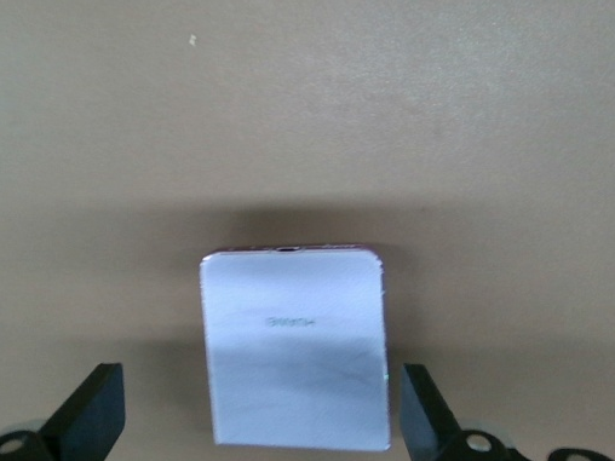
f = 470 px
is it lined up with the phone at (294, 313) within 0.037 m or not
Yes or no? yes
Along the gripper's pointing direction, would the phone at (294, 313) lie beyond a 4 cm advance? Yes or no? no
